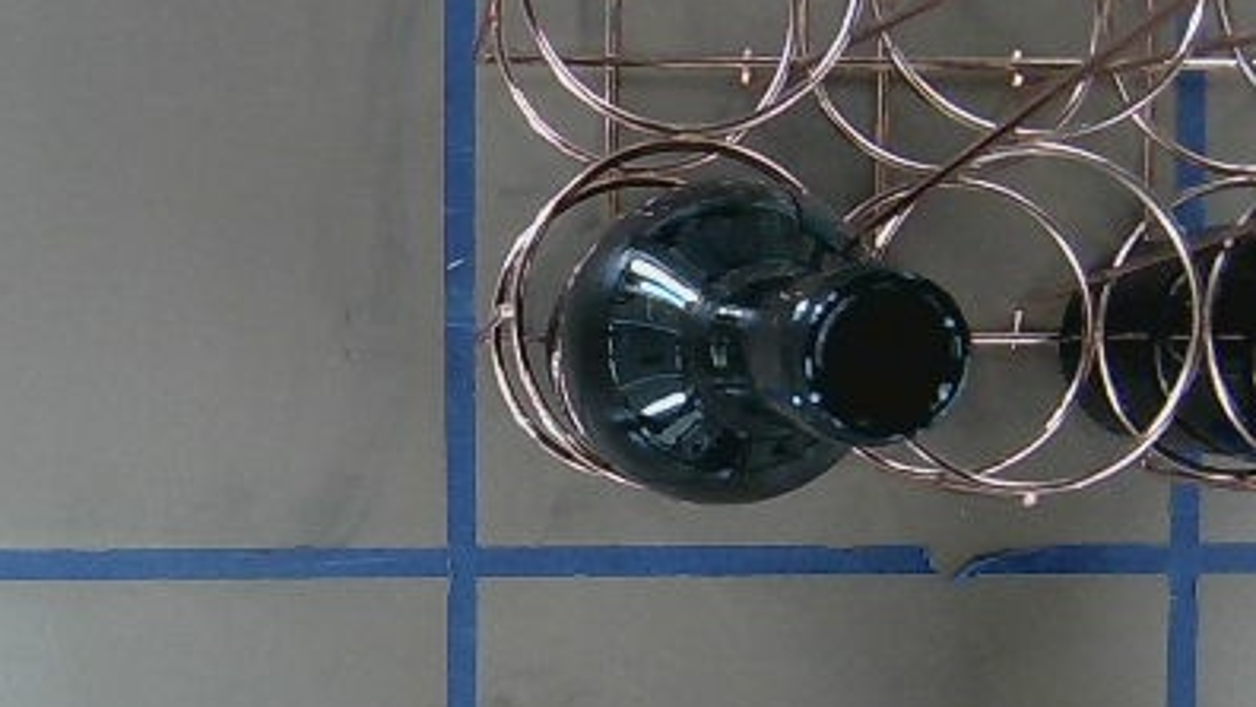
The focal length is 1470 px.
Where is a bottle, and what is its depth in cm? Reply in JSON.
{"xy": [731, 347], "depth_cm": 27.6}
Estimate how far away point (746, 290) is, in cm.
28.5
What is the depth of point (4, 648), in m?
0.478
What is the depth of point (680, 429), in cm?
30.5
